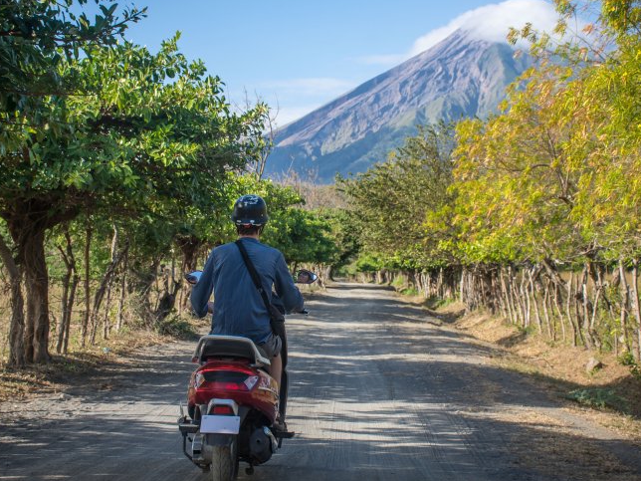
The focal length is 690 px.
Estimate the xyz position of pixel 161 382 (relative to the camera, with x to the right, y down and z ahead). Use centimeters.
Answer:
(-237, 213, 1032)

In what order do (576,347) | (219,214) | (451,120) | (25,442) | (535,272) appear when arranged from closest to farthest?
(25,442) → (219,214) → (576,347) → (535,272) → (451,120)

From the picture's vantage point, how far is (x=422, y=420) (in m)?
7.74

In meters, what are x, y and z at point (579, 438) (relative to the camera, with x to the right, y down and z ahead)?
(2.60, 1.99, 7.03)

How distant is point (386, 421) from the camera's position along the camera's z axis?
7.64 metres

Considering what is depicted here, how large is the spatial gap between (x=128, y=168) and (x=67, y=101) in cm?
112

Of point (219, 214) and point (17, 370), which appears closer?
point (17, 370)

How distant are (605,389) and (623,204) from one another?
399 cm

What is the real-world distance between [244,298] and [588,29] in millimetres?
6314

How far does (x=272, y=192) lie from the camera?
1121 inches

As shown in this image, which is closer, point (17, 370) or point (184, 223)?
point (17, 370)

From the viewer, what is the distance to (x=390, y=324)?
2486cm

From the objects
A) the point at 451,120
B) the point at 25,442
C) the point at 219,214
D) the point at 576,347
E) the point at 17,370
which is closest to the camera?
the point at 25,442

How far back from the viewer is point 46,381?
31.6ft

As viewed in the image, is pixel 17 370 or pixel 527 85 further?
pixel 527 85

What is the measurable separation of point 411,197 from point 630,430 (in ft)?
71.7

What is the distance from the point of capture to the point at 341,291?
64797mm

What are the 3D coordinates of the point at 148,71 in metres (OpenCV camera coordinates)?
(-2.34, -2.30, 9.35)

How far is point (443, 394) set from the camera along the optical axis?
9.79m

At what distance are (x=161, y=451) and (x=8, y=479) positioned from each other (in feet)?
4.51

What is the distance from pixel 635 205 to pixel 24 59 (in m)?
7.00

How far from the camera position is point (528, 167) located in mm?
12391

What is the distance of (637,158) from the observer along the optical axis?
25.0 ft
